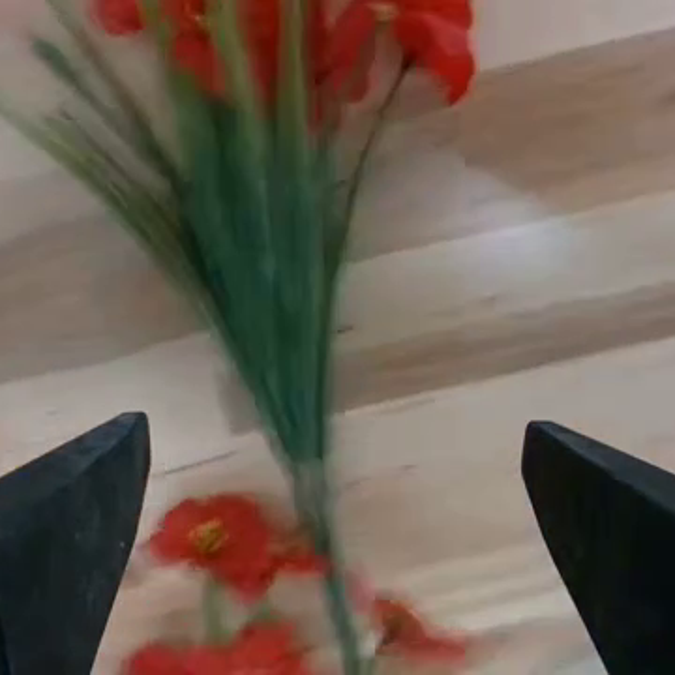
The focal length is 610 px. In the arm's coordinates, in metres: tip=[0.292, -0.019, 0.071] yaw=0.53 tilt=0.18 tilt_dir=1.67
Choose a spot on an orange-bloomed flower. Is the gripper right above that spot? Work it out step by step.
Orange-bloomed flower: pixel (212, 535)
Where the gripper would land: (309, 368)
Offset right in the picture: about -0.029 m
Offset up in the picture: about -0.050 m
Picture right, in the arm's axes = (cos(yaw), sin(yaw)) = (cos(0.53), sin(0.53)) = (0.863, 0.506)
Picture up, in the arm's axes = (-sin(yaw), cos(yaw)) = (-0.506, 0.863)
Move = offset right * picture right + offset up * picture up = -0.029 * (0.863, 0.506) + (-0.050) * (-0.506, 0.863) = (0.000, -0.058) m
Target = tip + move = (0.292, -0.019) + (0.000, -0.058) = (0.292, -0.077) m
Distance to move = sqrt(0.000^2 + (-0.058)^2) = 0.058 m
Lined up (within 0.02 m)? 0.058 >= 0.02, so no
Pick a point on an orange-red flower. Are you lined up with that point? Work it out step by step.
Orange-red flower: pixel (411, 640)
Where the gripper would land: (309, 368)
Offset right in the picture: about 0.026 m
Offset up in the picture: about -0.072 m
Picture right, in the arm's axes = (cos(yaw), sin(yaw)) = (cos(0.53), sin(0.53)) = (0.863, 0.506)
Picture up, in the arm's axes = (-sin(yaw), cos(yaw)) = (-0.506, 0.863)
Move = offset right * picture right + offset up * picture up = 0.026 * (0.863, 0.506) + (-0.072) * (-0.506, 0.863) = (0.059, -0.049) m
Target = tip + move = (0.292, -0.019) + (0.059, -0.049) = (0.351, -0.068) m
Distance to move = sqrt(0.059^2 + (-0.049)^2) = 0.077 m
Lined up (within 0.02 m)? 0.077 >= 0.02, so no
